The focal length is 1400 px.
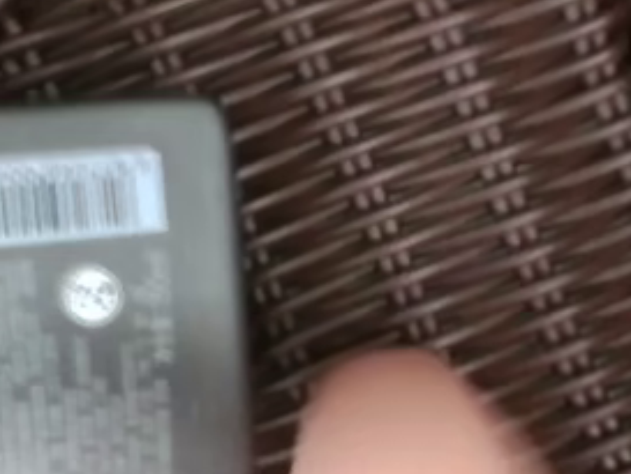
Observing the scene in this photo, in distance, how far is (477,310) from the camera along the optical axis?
9.41 inches

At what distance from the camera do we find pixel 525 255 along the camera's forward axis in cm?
23.9

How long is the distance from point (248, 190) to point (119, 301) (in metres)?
0.04

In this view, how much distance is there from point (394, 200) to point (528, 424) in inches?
1.74

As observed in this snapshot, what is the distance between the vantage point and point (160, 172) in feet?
0.69

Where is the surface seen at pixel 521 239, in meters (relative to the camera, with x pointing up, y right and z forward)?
(0.000, 0.034, 0.239)

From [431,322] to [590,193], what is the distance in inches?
1.35

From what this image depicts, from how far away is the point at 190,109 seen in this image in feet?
0.70

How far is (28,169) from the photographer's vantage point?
204 millimetres

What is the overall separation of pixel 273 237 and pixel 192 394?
0.122 feet

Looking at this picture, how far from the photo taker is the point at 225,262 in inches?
8.40

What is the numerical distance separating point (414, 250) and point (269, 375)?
0.03m

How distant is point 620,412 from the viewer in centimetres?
24.1

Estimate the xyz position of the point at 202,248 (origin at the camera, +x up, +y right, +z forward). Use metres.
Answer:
(-0.002, -0.017, 0.212)

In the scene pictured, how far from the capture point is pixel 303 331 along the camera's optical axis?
238 millimetres

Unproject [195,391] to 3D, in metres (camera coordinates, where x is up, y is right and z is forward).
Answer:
(-0.023, -0.018, 0.211)

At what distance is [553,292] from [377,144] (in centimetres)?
3.9

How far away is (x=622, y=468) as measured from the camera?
0.24 meters
